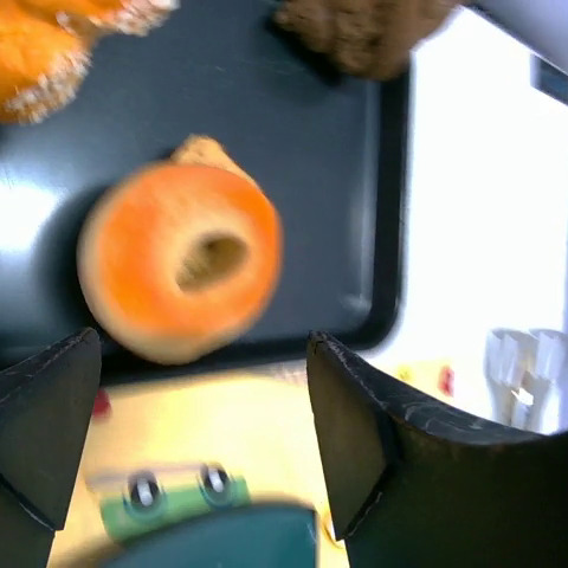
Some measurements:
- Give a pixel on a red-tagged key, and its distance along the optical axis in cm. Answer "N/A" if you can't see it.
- N/A
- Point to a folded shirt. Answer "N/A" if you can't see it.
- N/A
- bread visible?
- yep
